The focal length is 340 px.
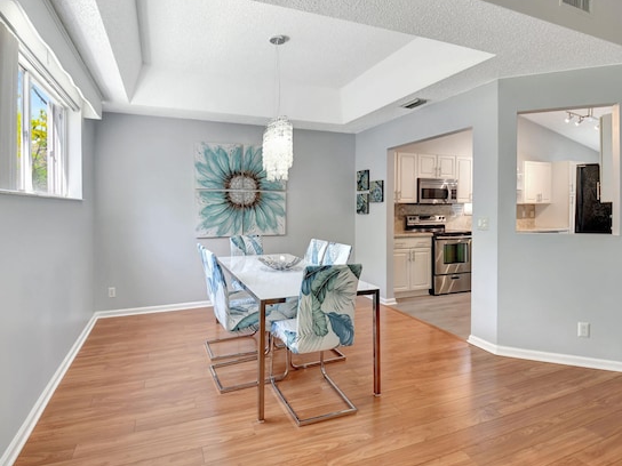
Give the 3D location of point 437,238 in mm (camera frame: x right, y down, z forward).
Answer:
(1876, 74, 5264)

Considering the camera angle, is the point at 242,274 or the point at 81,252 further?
the point at 81,252

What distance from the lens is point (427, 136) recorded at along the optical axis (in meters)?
3.85

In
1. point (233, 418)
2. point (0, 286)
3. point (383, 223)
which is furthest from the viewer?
point (383, 223)

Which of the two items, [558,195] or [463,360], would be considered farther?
[558,195]

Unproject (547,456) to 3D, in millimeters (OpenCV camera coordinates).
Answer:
(1209, 1149, 1850)

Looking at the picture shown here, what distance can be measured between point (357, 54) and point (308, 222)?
2.25 meters

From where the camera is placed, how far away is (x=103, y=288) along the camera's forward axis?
12.8 ft

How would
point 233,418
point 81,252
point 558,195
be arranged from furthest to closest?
point 558,195
point 81,252
point 233,418

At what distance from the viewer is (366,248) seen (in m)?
5.00

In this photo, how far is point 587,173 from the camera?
3.81m

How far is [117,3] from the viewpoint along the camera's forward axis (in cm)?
202

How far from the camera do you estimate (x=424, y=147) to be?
5.31 m

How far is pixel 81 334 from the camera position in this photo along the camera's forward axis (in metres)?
3.17

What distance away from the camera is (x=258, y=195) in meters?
4.55

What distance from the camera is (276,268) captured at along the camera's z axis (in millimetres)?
2937

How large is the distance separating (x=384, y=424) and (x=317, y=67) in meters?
3.38

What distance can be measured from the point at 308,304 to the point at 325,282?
162 mm

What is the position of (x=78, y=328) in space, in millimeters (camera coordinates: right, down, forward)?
(-2133, 873, 3048)

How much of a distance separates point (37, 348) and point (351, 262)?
397 centimetres

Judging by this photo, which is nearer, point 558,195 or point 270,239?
point 270,239

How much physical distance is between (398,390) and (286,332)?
94 cm

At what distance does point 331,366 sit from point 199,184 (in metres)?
2.68
